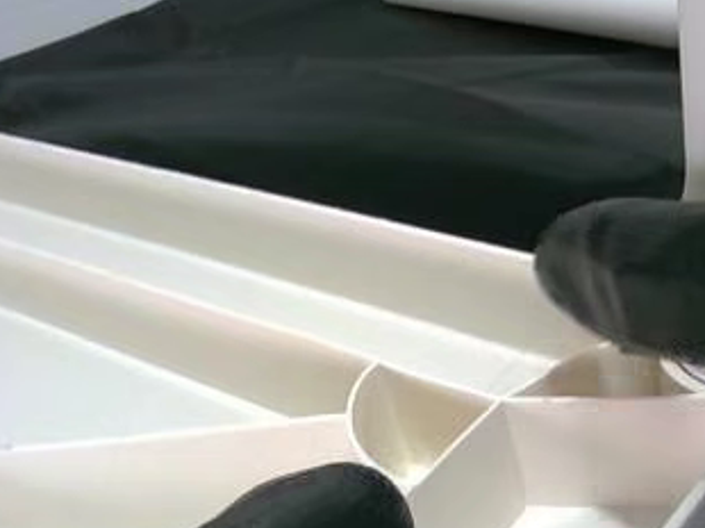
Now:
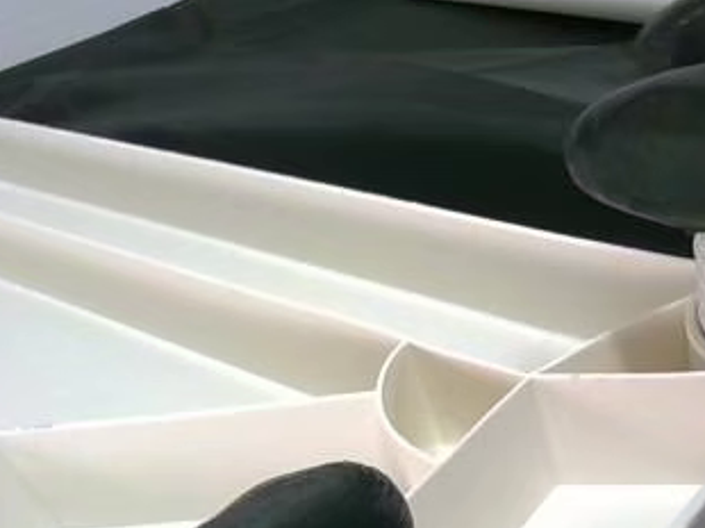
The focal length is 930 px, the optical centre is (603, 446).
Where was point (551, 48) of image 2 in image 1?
[538, 62]
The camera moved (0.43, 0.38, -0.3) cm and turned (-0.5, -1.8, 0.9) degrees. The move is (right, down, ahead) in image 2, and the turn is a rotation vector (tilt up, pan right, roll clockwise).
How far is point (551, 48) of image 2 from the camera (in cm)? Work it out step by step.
Same point in image 1: (538, 62)
Lens distortion: small
Without the rotation = (538, 62) rotated by (0.5, 1.8, -0.9) degrees = (561, 54)
Disparity in x = 561 - 551 = 10 px
Pixels from centre = 561 - 603 = -42 px
Depth = (focal length * move right - pixels from centre * move ahead) / disparity = (930 * 0.43 - (-42) * (-0.3)) / 10 = (399.9 - 12.6) / 10 = 387.3 / 10 = 38.7 cm
